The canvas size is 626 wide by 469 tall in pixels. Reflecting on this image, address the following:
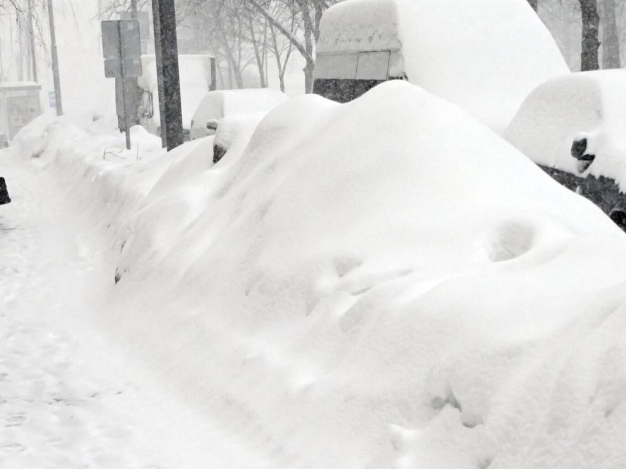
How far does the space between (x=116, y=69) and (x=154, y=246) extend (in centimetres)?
895

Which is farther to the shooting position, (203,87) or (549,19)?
(549,19)

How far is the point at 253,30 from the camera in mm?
51738

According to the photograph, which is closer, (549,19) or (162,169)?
(162,169)

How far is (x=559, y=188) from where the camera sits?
19.4ft

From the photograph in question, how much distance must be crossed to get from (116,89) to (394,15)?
20.3 meters

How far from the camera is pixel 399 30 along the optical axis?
9.58m

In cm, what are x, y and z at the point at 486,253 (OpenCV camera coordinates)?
(85, 9, 493)

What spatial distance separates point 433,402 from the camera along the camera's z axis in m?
3.93

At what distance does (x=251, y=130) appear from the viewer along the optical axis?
8.84 meters

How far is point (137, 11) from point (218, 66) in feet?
127

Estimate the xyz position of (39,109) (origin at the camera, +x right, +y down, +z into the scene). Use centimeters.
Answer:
(-1191, -546, 4426)

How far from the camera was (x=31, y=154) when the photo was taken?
27199mm

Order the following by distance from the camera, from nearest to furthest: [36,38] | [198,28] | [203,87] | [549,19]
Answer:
1. [36,38]
2. [203,87]
3. [198,28]
4. [549,19]

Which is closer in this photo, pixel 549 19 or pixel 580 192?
pixel 580 192

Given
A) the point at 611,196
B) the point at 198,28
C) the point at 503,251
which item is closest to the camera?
the point at 503,251

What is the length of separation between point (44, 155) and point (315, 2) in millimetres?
7815

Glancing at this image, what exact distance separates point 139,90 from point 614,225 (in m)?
25.4

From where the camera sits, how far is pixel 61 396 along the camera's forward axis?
5.49 m

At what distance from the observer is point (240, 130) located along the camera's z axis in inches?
349

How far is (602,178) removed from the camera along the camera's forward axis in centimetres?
693

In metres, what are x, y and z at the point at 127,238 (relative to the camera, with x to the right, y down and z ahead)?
(-1.57, 0.03, 8.57)

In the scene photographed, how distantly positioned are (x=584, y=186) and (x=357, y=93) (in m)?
3.79
